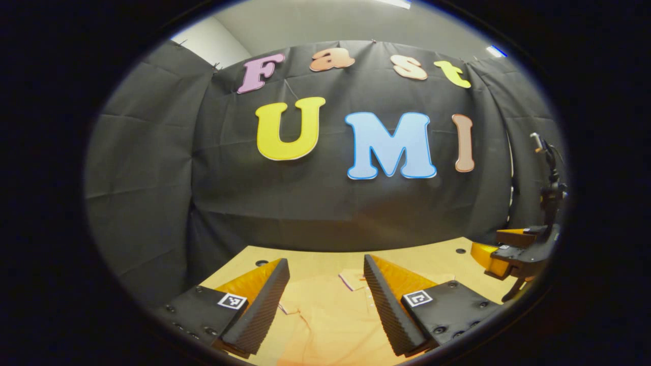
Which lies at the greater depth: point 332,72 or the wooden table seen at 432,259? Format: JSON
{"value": "point 332,72"}
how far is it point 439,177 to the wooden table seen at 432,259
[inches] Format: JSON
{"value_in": 17.2}
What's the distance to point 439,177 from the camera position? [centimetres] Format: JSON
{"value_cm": 65.6}
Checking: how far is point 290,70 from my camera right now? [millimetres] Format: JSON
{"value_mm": 727}
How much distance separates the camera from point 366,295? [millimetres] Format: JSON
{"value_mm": 379}
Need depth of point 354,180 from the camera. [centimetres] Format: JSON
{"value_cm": 69.0}
